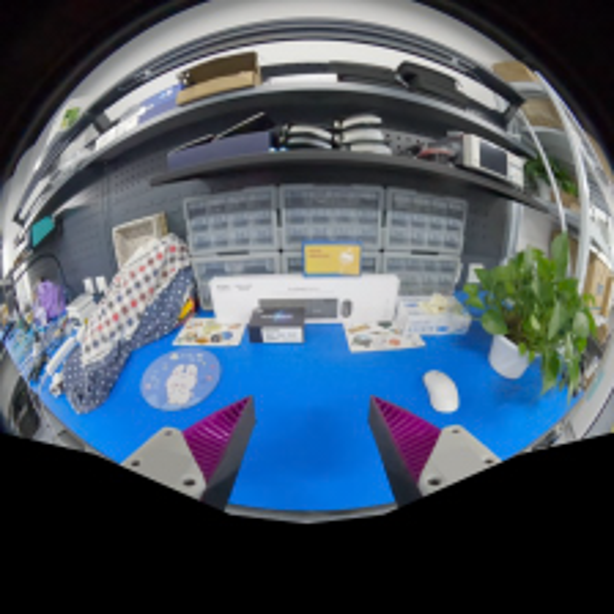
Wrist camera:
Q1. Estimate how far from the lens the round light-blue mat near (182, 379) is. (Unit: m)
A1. 0.475

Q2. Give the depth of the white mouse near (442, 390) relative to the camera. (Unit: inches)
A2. 15.4

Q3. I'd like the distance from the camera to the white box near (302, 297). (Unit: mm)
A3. 651

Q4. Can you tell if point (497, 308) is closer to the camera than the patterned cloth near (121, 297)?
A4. Yes

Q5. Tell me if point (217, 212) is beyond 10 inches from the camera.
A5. Yes

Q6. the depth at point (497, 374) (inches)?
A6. 17.3

